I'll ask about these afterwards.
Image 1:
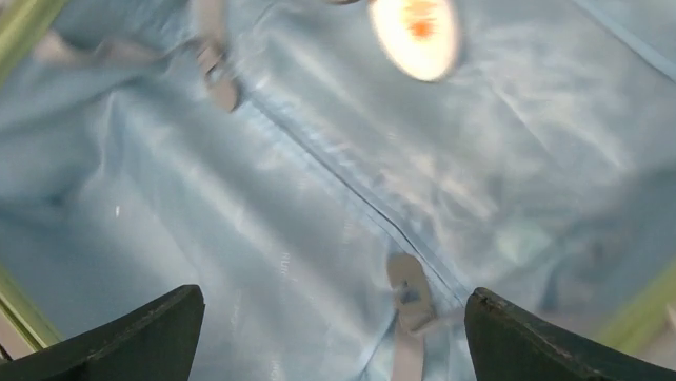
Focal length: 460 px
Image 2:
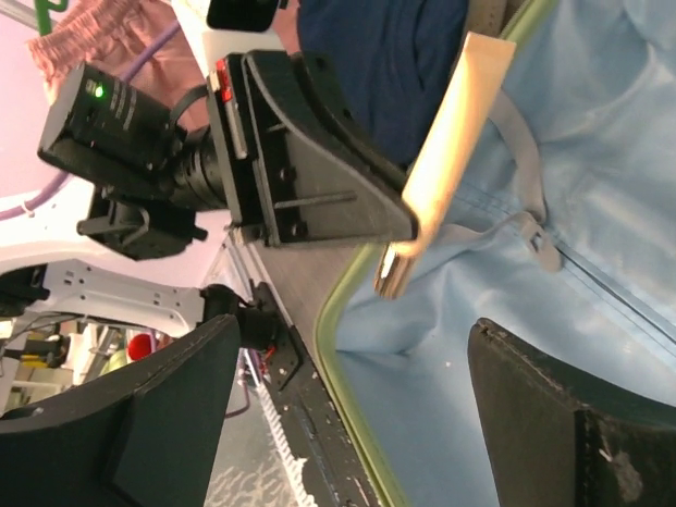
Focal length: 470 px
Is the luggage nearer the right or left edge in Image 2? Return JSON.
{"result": "right"}
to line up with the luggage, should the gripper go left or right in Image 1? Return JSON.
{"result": "left"}
